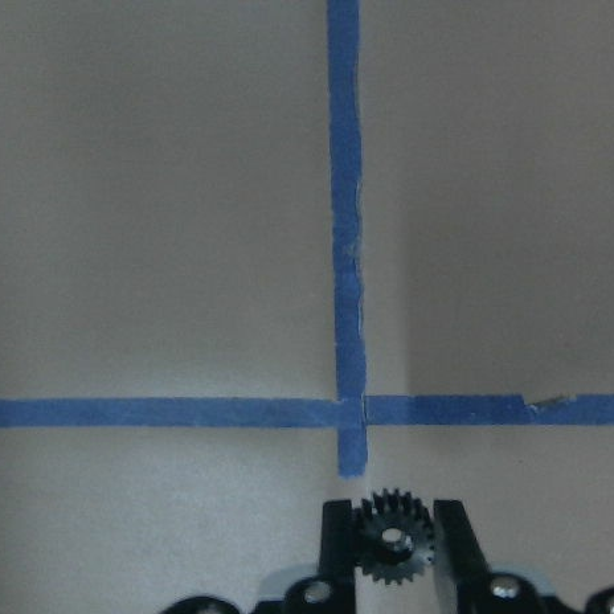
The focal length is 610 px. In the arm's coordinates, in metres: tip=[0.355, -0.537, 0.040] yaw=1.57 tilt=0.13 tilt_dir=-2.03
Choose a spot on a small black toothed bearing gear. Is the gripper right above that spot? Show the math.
Small black toothed bearing gear: pixel (394, 536)
Going straight down, the gripper lands at: (393, 543)
Error right in the image ≈ 0.001 m
Error up in the image ≈ 0.002 m
Image right, in the arm's axes = (cos(yaw), sin(yaw)) = (cos(1.57), sin(1.57)) = (0.001, 1.000)
Image up, in the arm's axes = (-sin(yaw), cos(yaw)) = (-1.000, 0.001)
Move = error right · image right + error up · image up = 0.001 · (0.001, 1.000) + 0.002 · (-1.000, 0.001) = (-0.002, 0.001) m
New position = tip + move = (0.355, -0.537) + (-0.002, 0.001) = (0.353, -0.536) m
Length of the move = √((-0.002)² + 0.001²) = 0.002 m
Lined up (within 0.02 m)? 0.002 < 0.02, so yes
